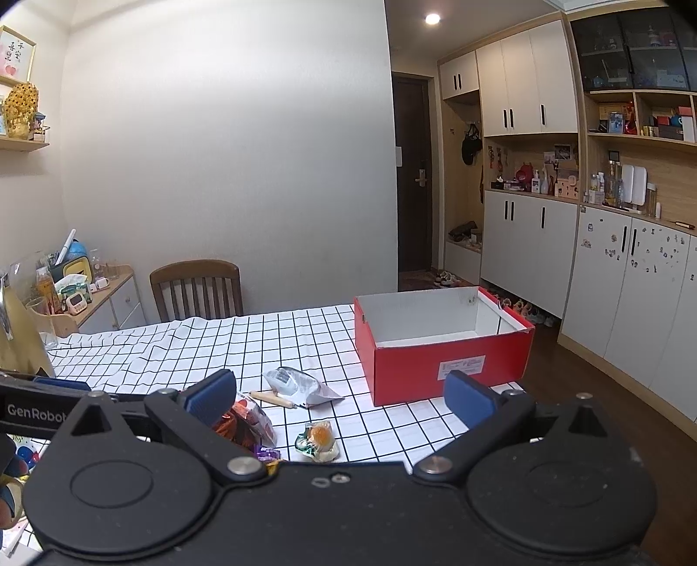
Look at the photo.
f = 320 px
Question: How far does the camera sit from the point at (121, 101)? Tell me briefly.
Answer: Around 100.8 cm.

Question: In the actual world, the point at (601, 317) is how far from the point at (121, 101)? Tell me briefly.
Answer: Roughly 282.0 cm in a straight line.

Question: From the camera, how far is the point at (397, 307)? Tell me briefly.
Answer: 65.9 cm, roughly.

Question: Is the point at (329, 184) nearer to the point the photo was taken from than the point at (586, 364)? (yes/no)
Answer: Yes

Question: What distance separates the point at (601, 317) from the camera? Tell me briefly.
Answer: 152.1 cm, roughly.

Question: When you look at this photo, can you tell me which of the two, the point at (104, 385) or the point at (254, 90), is positioned farther away from the camera that took it? Tell me briefly.
Answer: the point at (254, 90)

